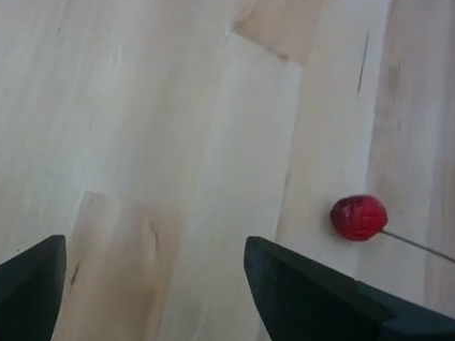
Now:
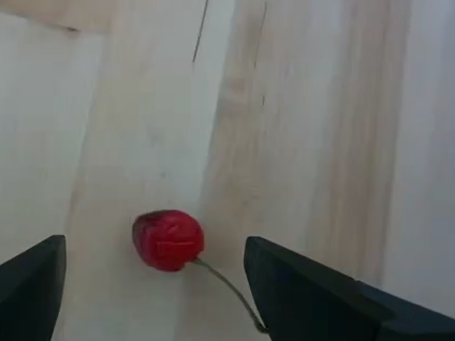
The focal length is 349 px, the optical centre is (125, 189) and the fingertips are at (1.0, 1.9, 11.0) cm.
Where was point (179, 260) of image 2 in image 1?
[376, 230]
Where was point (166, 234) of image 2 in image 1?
[369, 211]
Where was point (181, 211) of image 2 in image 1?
[372, 196]
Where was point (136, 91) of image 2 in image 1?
[323, 109]
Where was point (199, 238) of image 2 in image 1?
[385, 216]
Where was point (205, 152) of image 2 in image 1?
[366, 159]
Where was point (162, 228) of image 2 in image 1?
[366, 207]
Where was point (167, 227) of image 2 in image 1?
[369, 207]
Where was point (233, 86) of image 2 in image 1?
[381, 114]
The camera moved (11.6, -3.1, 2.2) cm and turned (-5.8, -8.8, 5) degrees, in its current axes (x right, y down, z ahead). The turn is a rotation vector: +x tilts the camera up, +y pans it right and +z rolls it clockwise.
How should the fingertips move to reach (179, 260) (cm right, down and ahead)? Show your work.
Same point in image 1: (376, 230)
Lens distortion: small
Corrected for the turn = (376, 230) rotated by (5.8, 8.8, -5) degrees = (468, 170)
Shift in x = 468 - 179 = 289 px
Pixels from centre = 468 - 125 = 343 px
Depth = (focal length * move right - pixels from centre * move ahead) / shift = (349 * 11.6 - 343 * 2.2) / 289 = (4048.4 - 754.6) / 289 = 3293.8 / 289 = 11.4 cm
Right of the camera = (x - centre x) * depth / focal length = (179 - 125) * 11.4 / 349 = 1.8 cm
Down from the camera = (y - centre y) * depth / focal length = (260 - 189) * 11.4 / 349 = 2.3 cm
From the fingertips = (right, down, depth) - fingertips = (1.8, 2.3, 11.4) - (1.0, 1.9, 11.0) = (0.8, 0.4, 0.4) cm
Would the fingertips close on that exact spot? yes
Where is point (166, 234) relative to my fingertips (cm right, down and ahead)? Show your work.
Same point in image 1: (369, 211)
Lens distortion: small
Corrected for the turn = (369, 211) rotated by (5.8, 8.8, -5) degrees = (459, 149)
Shift in x = 459 - 166 = 293 px
Pixels from centre = 459 - 125 = 334 px
Depth = (focal length * move right - pixels from centre * move ahead) / shift = (349 * 11.6 - 334 * 2.2) / 293 = (4048.4 - 734.8) / 293 = 3313.6 / 293 = 11.3 cm
Right of the camera = (x - centre x) * depth / focal length = (166 - 125) * 11.3 / 349 = 1.3 cm
Down from the camera = (y - centre y) * depth / focal length = (234 - 189) * 11.3 / 349 = 1.5 cm
From the fingertips = (right, down, depth) - fingertips = (1.3, 1.5, 11.3) - (1.0, 1.9, 11.0) = (0.3, -0.4, 0.3) cm
Would the fingertips close on that exact spot? yes
